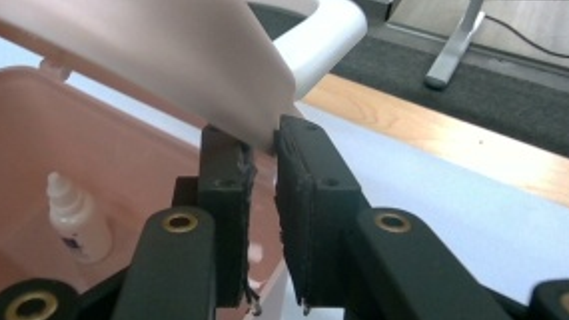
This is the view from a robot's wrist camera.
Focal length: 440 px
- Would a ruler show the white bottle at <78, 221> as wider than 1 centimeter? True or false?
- True.
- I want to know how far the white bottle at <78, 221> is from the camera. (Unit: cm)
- The depth is 28.6 centimeters.
